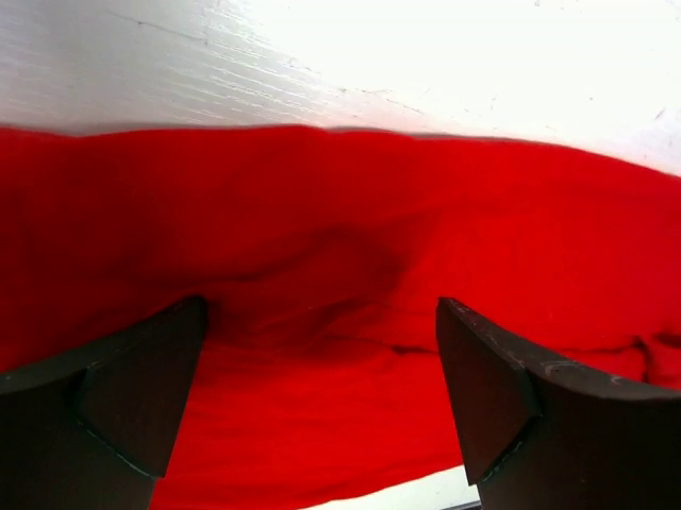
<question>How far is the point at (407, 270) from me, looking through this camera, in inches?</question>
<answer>Its depth is about 6.7 inches.</answer>
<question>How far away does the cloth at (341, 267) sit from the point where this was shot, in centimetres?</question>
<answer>Looks like 15.7 centimetres.</answer>
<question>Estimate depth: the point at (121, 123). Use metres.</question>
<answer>That's 0.109 metres.</answer>
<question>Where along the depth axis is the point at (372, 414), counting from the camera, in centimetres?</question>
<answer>I'd say 23.1 centimetres.</answer>
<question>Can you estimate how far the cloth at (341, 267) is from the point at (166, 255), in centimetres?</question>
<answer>About 6.2 centimetres apart.</answer>
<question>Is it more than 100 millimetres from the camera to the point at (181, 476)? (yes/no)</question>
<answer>Yes.</answer>
